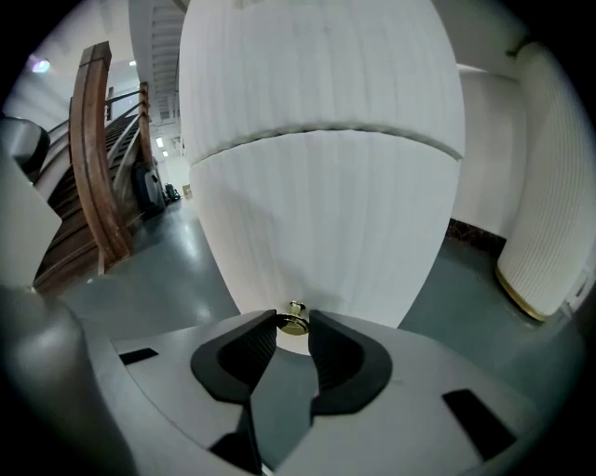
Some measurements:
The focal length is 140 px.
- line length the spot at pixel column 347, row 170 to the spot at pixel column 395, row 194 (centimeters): 2.8
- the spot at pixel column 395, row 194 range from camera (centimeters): 6.2
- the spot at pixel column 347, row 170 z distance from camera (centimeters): 6.1
